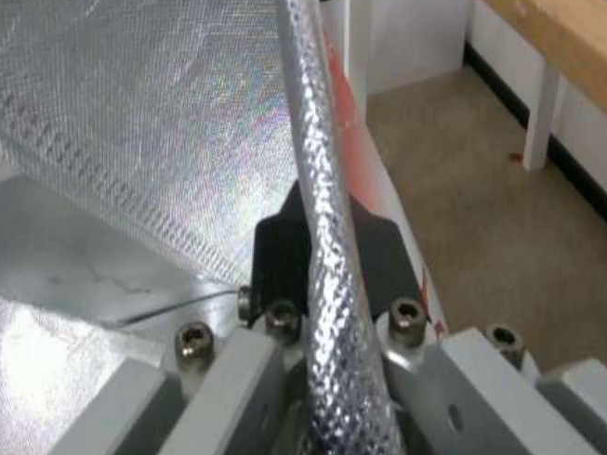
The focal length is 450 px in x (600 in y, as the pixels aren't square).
front-most of point [158, 171], point [466, 51] ... point [158, 171]
farther from lens, point [112, 32] or point [598, 350] ... point [598, 350]
point [597, 271] camera distance ... 102.3 cm
point [385, 114] z-depth ... 146.0 cm
camera depth of point [534, 254] ... 106.9 cm
